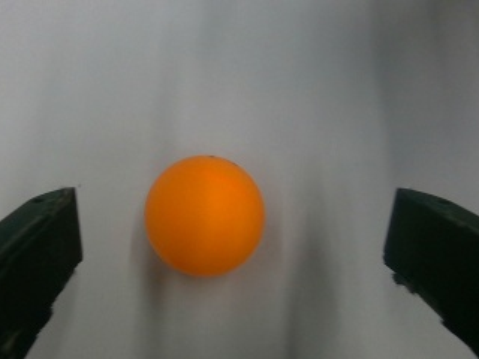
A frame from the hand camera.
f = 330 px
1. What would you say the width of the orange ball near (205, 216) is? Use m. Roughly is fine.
Around 0.04m
